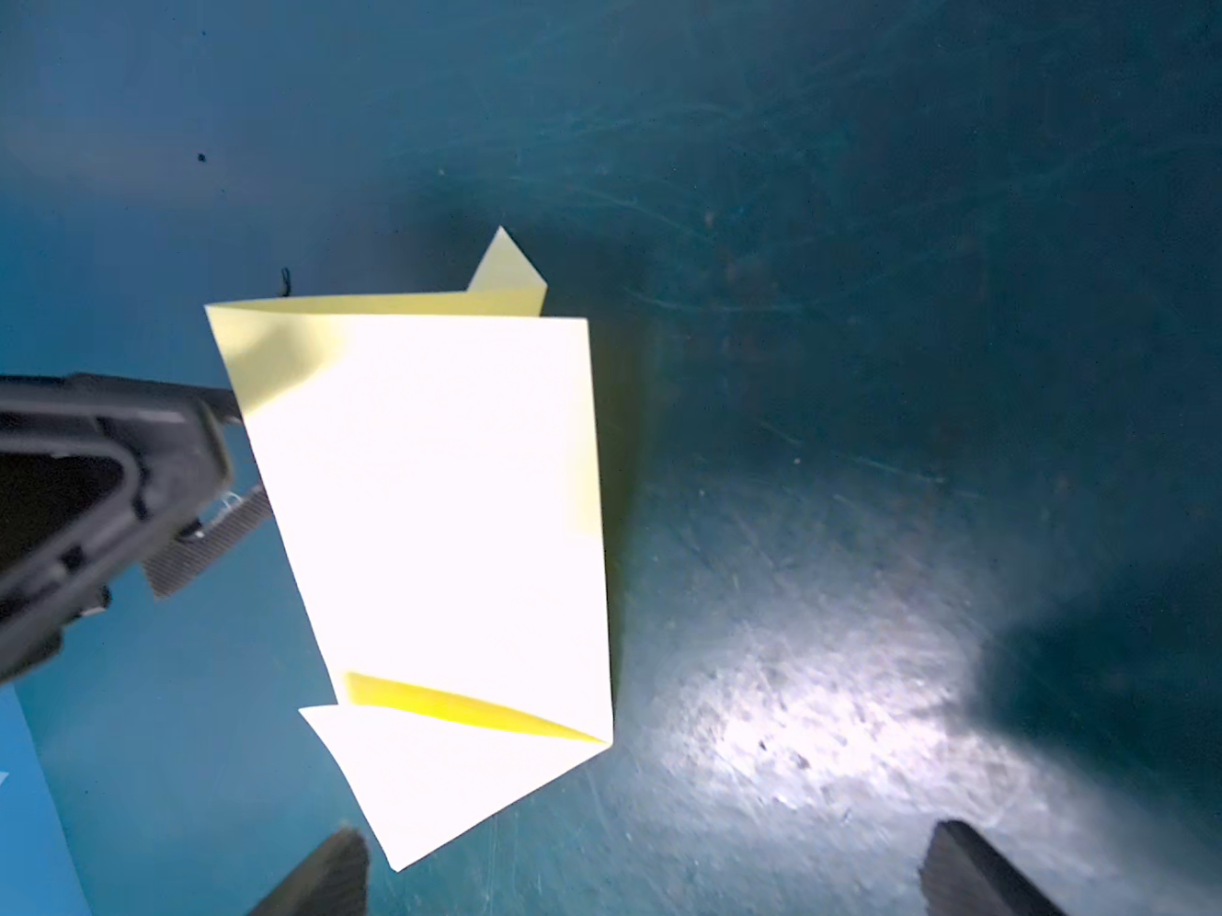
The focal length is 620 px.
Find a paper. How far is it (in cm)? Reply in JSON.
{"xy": [418, 404], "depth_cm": 13.5}
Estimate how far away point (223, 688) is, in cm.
28.7
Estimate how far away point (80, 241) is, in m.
0.263
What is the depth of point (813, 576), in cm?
12.0
